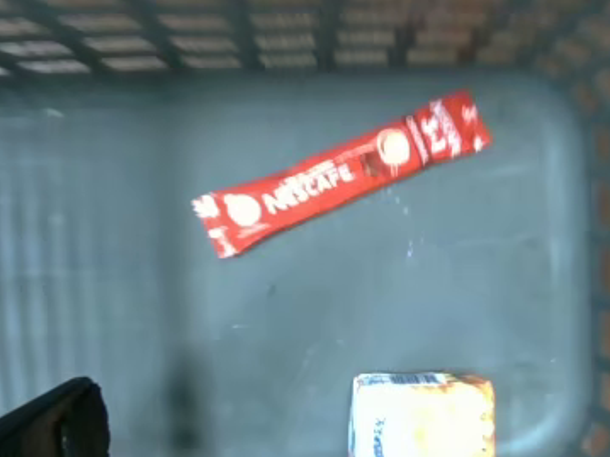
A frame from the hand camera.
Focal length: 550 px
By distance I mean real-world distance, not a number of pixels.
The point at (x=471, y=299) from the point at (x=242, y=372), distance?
13.2cm.
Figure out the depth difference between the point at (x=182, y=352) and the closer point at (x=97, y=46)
5.6cm.
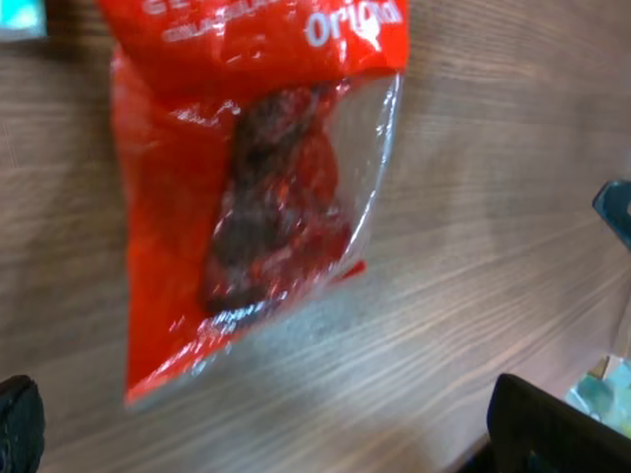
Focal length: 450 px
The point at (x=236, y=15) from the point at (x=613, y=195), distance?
22.2cm.
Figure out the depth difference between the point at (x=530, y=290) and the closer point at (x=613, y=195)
18.2cm.
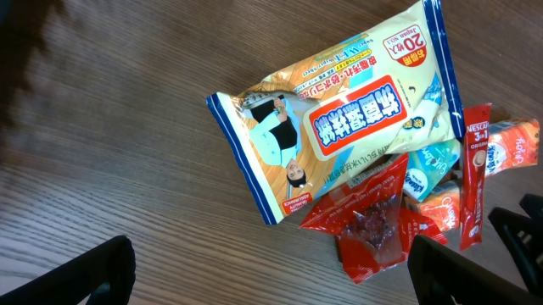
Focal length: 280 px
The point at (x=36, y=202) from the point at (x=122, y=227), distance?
8.0cm.
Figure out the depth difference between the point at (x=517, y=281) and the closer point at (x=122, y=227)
10.0cm.
